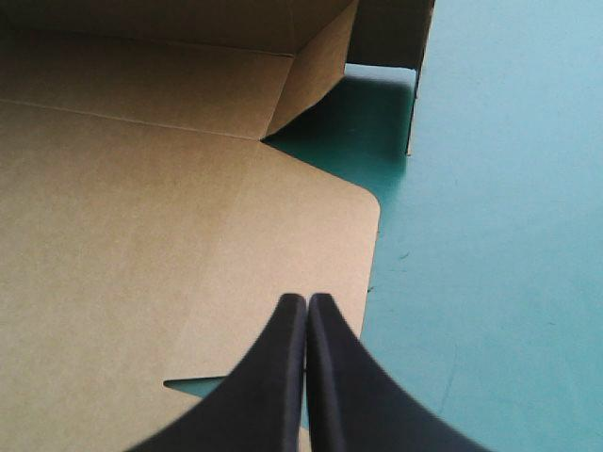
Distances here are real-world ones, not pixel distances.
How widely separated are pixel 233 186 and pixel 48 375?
0.499ft

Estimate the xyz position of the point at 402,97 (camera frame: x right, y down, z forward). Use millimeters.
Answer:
(82, -85, 372)

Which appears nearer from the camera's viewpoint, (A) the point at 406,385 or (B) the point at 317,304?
(B) the point at 317,304

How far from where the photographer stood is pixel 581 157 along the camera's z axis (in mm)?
336

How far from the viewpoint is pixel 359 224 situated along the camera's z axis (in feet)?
0.990

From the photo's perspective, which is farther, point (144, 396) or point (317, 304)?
point (144, 396)

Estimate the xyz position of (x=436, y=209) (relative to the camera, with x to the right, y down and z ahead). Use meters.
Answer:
(0.091, 0.004, 0.310)

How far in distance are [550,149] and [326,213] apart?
17.4cm

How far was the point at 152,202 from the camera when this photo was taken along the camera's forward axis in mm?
312

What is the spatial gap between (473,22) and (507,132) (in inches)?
5.44

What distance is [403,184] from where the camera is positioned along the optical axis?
12.69 inches

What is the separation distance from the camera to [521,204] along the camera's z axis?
312 mm

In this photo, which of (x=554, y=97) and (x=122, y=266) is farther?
(x=554, y=97)

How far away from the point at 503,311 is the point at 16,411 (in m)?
0.266

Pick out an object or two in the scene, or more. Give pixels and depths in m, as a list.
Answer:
- box (142,236): 0.297 m

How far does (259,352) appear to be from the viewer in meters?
0.088

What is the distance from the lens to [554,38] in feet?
1.372

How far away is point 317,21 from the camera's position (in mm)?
352
